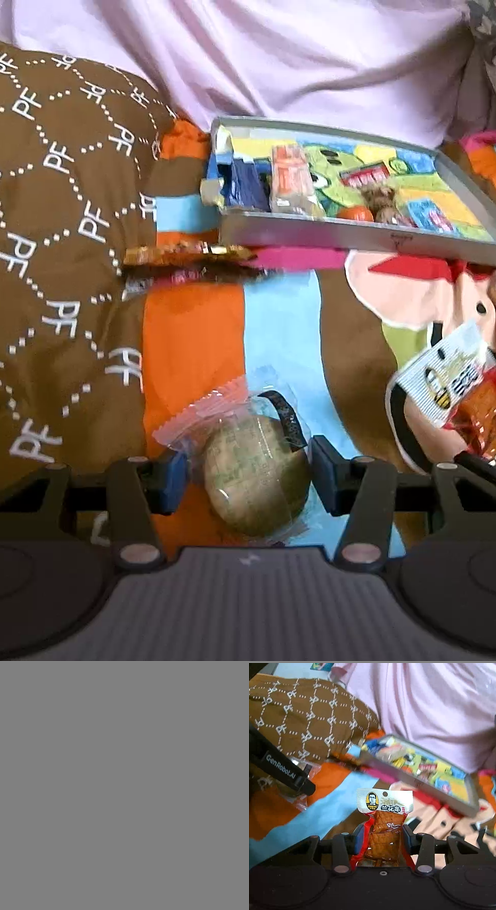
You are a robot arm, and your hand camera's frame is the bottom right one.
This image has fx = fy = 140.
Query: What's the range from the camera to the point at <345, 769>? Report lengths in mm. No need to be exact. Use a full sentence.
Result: In camera coordinates, the point at <345, 769> has a depth of 329 millimeters.
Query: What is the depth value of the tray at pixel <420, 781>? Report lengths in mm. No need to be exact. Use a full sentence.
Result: In this image, the depth of the tray at pixel <420, 781> is roughly 319 millimeters.
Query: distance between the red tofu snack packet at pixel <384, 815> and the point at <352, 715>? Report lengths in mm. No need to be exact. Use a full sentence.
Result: Measured in 3D, the distance from the red tofu snack packet at pixel <384, 815> to the point at <352, 715> is 400 millimeters.
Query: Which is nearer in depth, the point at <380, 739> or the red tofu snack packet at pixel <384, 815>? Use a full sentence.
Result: Comparing the point at <380, 739> with the red tofu snack packet at pixel <384, 815>, the nearer to the camera is the red tofu snack packet at pixel <384, 815>.
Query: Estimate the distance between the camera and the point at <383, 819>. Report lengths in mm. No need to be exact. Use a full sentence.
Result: The distance between the lens and the point at <383, 819> is 138 millimeters.
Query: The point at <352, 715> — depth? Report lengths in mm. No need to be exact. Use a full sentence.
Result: Measured from the camera, the point at <352, 715> is 430 millimeters away.
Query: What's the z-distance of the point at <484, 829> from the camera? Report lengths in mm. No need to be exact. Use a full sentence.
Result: The distance between the lens and the point at <484, 829> is 240 millimeters.
